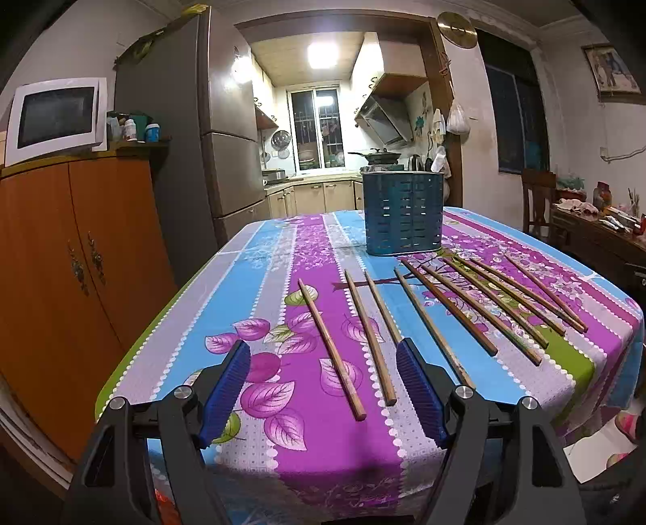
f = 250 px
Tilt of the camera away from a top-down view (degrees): 68
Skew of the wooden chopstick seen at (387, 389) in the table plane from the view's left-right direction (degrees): 86
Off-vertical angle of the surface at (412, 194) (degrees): 1
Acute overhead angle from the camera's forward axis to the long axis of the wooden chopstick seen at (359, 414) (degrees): 13
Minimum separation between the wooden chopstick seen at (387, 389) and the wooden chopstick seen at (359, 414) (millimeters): 18
